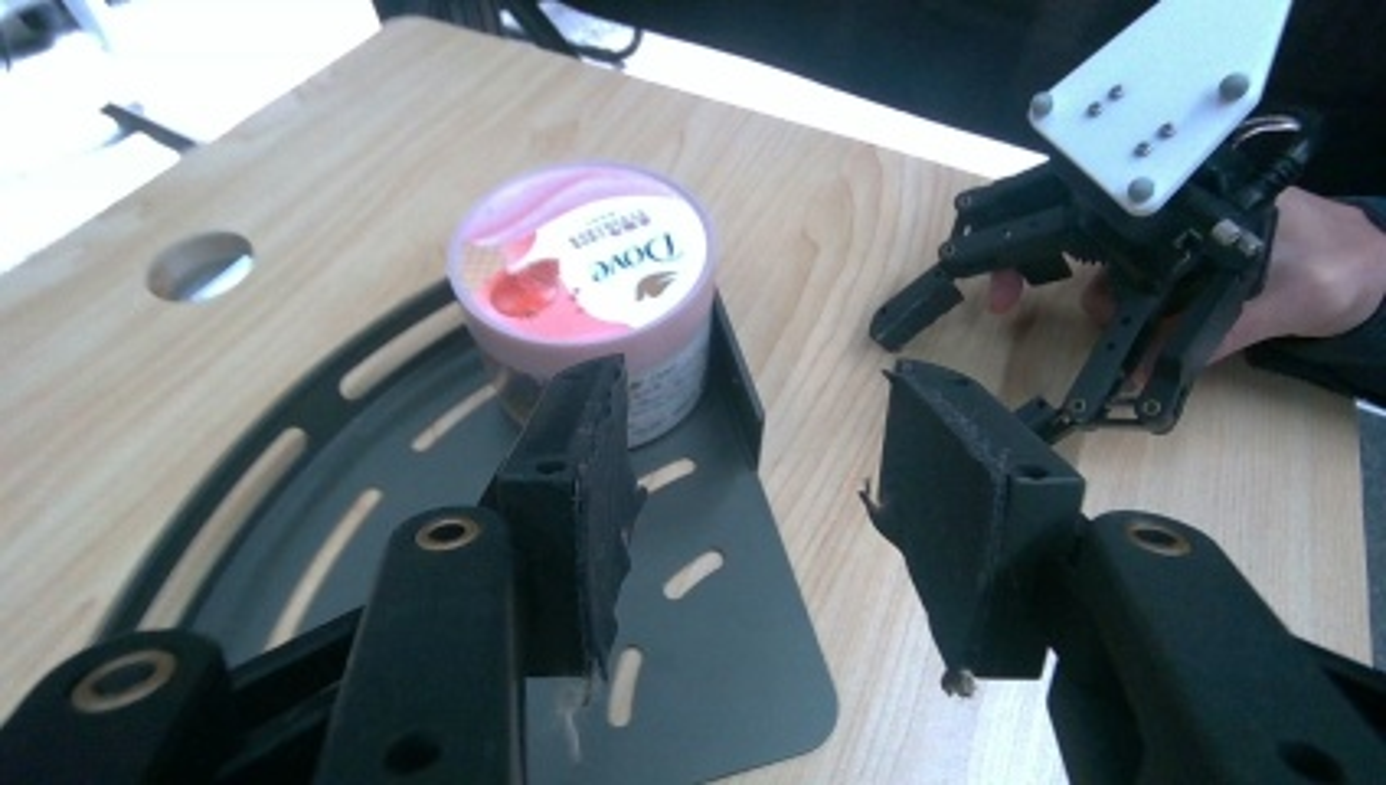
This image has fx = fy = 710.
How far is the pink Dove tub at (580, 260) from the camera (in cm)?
24.3
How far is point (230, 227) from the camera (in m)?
0.371
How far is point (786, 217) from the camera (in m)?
0.374
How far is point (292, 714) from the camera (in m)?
0.063
